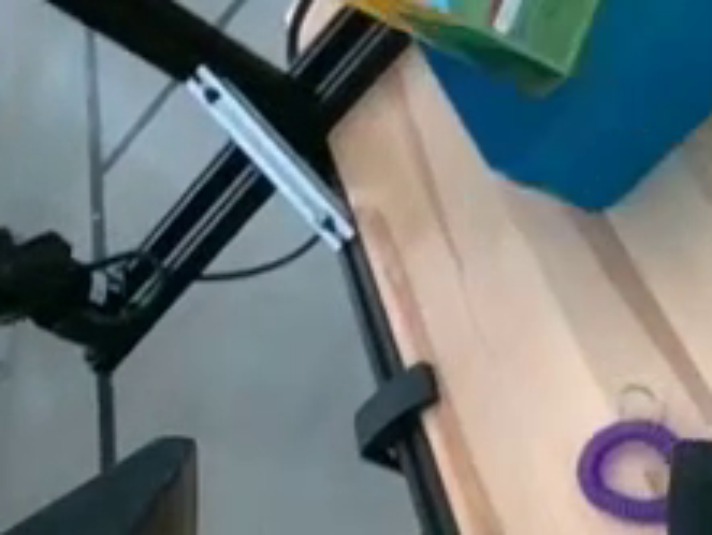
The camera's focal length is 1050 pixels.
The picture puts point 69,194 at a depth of 3.44 m.
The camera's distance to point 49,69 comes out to 4.09 m.
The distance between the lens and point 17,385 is 3.32 m.
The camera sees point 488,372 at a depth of 0.53 m.
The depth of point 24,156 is 3.90 m.
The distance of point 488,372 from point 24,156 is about 3.65 m.
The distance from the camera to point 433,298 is 0.59 m.
